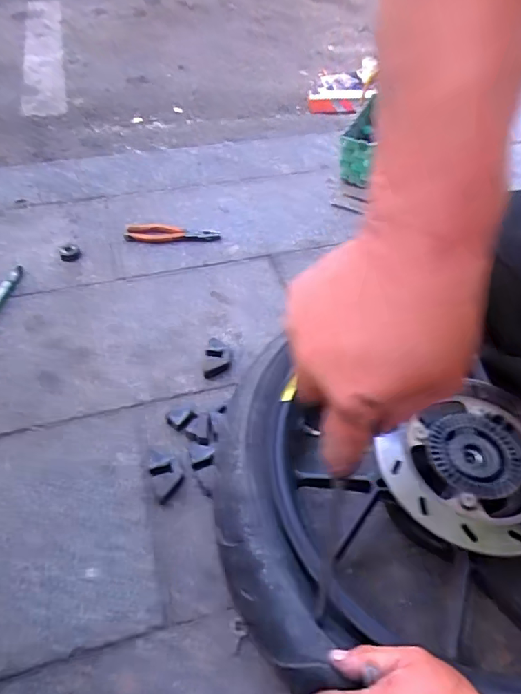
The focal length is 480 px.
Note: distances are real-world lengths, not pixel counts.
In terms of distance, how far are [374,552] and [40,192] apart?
1.05 metres

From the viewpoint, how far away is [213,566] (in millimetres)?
574

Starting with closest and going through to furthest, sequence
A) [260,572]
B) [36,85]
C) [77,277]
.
[260,572], [77,277], [36,85]

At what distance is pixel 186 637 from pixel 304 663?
168mm

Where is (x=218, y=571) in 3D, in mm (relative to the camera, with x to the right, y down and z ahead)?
(-50, 267, 570)

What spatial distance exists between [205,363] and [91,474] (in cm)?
23.7

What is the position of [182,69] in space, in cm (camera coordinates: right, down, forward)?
(-31.1, -111.6, 193.1)

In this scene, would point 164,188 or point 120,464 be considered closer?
point 120,464

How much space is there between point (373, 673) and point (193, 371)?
0.49 meters

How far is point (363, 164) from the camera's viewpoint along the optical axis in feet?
3.80

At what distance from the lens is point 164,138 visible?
1.39 metres

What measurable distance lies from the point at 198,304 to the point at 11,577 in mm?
505

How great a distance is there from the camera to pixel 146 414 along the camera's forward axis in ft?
2.35

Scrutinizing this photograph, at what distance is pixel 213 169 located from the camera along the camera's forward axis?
1.25 meters

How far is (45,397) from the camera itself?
2.428 feet

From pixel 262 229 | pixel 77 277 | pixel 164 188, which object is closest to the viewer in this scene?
pixel 77 277

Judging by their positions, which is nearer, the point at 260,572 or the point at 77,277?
the point at 260,572

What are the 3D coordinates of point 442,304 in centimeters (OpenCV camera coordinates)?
(8.7, -2.0, 23.0)

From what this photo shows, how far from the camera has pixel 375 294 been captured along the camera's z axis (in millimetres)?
237

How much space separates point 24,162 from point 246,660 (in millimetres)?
1237

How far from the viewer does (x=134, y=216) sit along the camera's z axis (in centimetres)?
109.1

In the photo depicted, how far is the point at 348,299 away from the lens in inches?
9.63

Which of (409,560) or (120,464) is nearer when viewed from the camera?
(409,560)
